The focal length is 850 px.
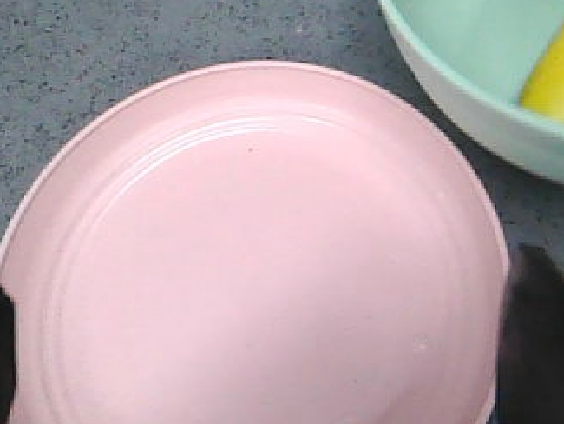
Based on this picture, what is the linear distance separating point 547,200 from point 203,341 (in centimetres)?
14.7

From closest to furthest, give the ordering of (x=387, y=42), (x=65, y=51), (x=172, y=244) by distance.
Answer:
(x=172, y=244) → (x=387, y=42) → (x=65, y=51)

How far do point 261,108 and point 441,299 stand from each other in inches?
4.40

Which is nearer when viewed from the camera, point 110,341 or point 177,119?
point 110,341

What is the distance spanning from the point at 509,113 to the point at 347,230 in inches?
4.39

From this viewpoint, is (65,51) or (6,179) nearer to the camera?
(6,179)

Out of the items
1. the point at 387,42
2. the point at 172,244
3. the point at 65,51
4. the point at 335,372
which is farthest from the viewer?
the point at 65,51

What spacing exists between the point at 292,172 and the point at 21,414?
0.140 m

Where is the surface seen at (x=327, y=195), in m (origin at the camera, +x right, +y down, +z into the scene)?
(0.019, -0.007, 0.353)

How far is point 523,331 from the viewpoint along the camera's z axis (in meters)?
0.111

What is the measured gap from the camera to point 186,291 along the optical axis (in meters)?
0.345

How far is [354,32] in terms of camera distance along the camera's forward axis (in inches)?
15.35

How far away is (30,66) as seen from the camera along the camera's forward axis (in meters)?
0.412

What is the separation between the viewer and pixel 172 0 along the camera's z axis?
41.5 cm

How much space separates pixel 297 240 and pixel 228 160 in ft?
0.158

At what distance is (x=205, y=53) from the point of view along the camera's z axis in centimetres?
39.9

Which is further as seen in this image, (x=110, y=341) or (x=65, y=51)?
(x=65, y=51)

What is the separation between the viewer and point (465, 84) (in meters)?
0.255

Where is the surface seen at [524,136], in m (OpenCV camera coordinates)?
(0.073, -0.023, 0.256)

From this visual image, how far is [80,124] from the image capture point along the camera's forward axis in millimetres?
393

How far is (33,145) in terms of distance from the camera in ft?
1.284

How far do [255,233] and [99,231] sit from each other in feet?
0.218

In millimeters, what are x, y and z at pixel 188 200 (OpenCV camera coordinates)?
(-40, -5, 361)
